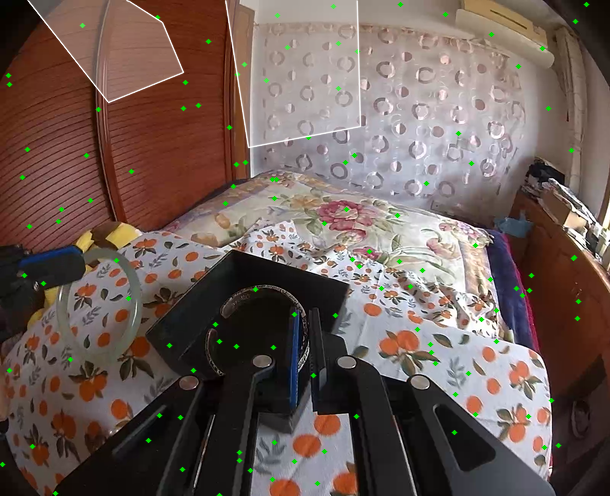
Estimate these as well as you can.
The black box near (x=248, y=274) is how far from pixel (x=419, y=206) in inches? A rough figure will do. 77 inches.
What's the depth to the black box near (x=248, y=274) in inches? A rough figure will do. 9 inches.
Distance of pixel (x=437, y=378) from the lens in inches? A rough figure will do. 7 inches.
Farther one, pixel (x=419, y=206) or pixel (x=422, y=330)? Pixel (x=419, y=206).
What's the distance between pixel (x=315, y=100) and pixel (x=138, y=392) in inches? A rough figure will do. 84 inches.
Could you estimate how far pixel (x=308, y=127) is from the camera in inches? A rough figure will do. 72 inches.
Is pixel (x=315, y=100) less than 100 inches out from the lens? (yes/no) Yes.
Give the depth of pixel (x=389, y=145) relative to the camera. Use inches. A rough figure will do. 65 inches.
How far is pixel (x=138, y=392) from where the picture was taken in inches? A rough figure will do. 6 inches.
